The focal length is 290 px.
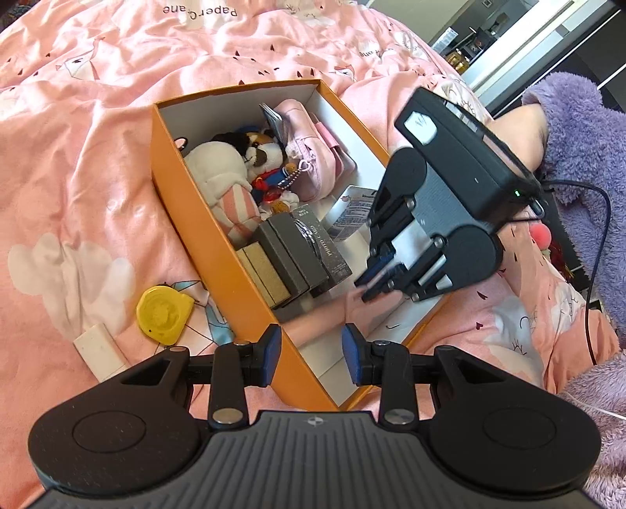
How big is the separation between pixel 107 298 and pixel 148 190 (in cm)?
11.7

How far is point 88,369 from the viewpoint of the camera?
0.587ft

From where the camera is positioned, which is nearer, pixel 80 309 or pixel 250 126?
pixel 80 309

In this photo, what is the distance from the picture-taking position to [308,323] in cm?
25.6

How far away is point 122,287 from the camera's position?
215 mm

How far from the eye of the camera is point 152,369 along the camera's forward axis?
0.252 feet

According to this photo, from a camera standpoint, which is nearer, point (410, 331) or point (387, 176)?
point (387, 176)

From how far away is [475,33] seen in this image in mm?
2958

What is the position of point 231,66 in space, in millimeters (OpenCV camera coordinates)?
(-121, -278, 342)

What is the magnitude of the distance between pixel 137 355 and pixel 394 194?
0.252m

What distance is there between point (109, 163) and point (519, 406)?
33.6cm

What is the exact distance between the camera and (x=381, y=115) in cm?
40.6

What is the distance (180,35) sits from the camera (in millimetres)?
361

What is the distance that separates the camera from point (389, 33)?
0.823m

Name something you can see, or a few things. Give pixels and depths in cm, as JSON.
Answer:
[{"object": "pink pouch", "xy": [309, 145], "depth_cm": 28.6}, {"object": "orange box", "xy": [184, 188], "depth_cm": 19.0}, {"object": "white plush", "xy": [219, 168], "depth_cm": 24.0}, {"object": "flat white block", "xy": [100, 350], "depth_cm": 18.7}, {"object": "labelled packet", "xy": [352, 215], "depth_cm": 28.8}, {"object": "yellow tape measure", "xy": [163, 315], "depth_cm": 22.1}]

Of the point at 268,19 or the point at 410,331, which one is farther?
the point at 268,19

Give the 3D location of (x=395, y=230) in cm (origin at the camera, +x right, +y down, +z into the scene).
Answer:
(6.4, -2.4, 22.4)

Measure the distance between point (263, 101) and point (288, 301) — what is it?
209 millimetres
